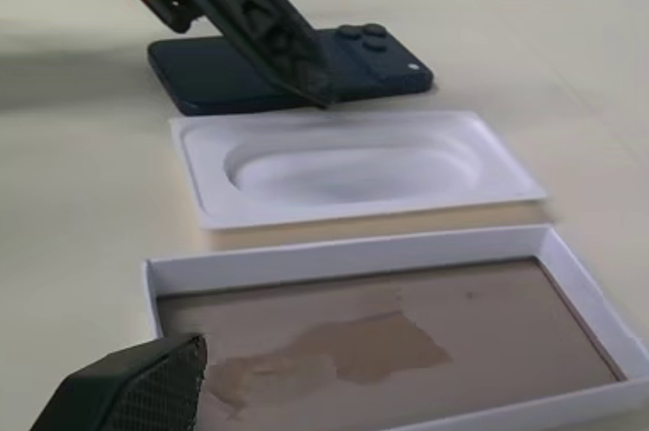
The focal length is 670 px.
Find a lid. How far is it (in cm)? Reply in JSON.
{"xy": [293, 167], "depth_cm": 33.9}
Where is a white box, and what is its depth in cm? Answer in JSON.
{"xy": [349, 258], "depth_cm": 28.3}
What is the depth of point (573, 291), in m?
0.295
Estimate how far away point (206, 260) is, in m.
0.260
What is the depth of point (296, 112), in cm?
37.9
